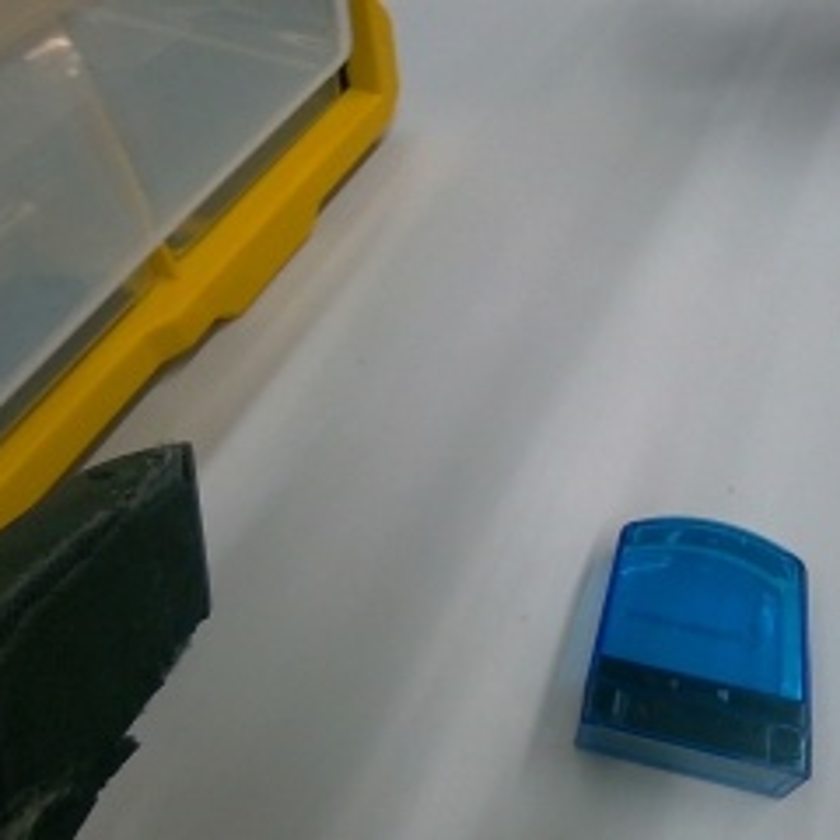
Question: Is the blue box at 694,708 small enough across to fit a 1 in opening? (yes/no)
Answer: no

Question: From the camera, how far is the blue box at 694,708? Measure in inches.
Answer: 6.8

